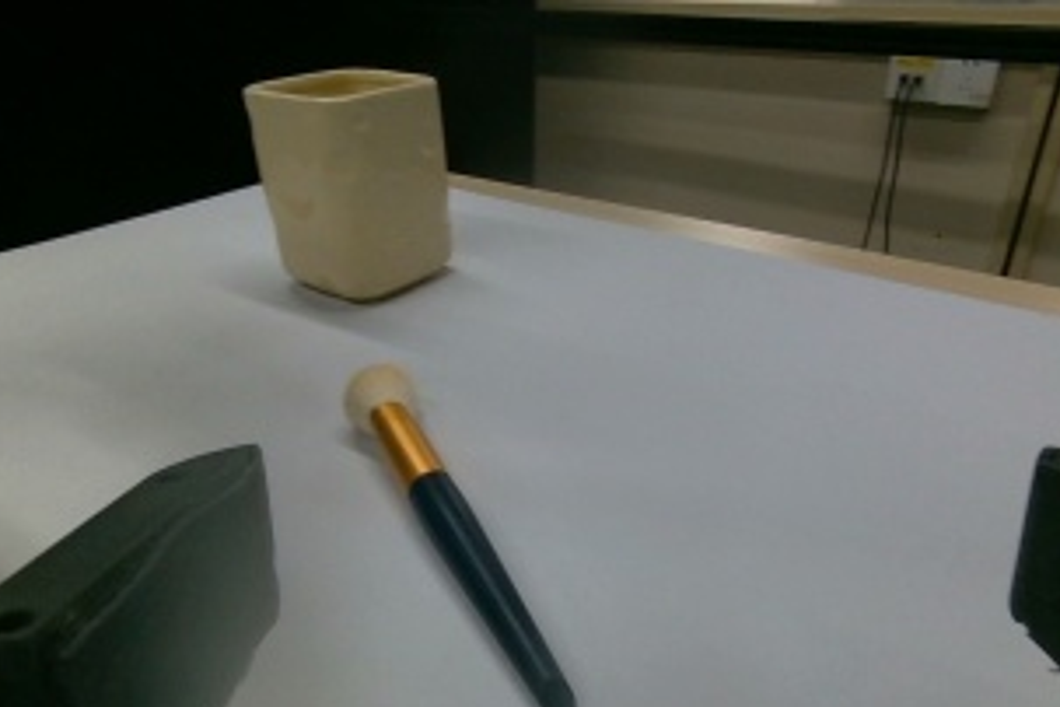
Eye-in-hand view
Input: Which way should the camera pan to push the cup at <344, 124> further from the centre of the view, left or right? Return JSON.
Output: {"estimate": "right"}
Input: Measured horizontally, which side edge of the photo is a longer distance from the cup at <344, 124>: left or right? Return JSON.
Output: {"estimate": "right"}
